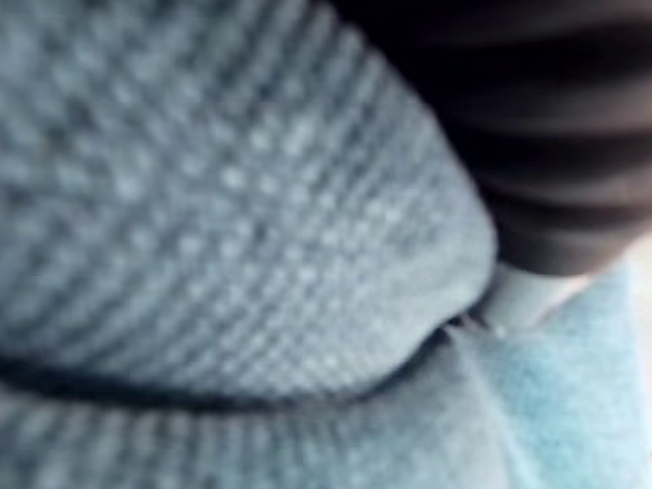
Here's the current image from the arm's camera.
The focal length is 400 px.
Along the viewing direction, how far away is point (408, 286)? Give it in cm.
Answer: 5.9 cm
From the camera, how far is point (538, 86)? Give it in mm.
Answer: 51 mm
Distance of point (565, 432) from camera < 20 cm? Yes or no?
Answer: Yes
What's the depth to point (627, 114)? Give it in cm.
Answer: 5.2 cm
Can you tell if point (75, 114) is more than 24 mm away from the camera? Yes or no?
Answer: Yes
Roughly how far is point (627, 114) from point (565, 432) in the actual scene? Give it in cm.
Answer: 7.0 cm
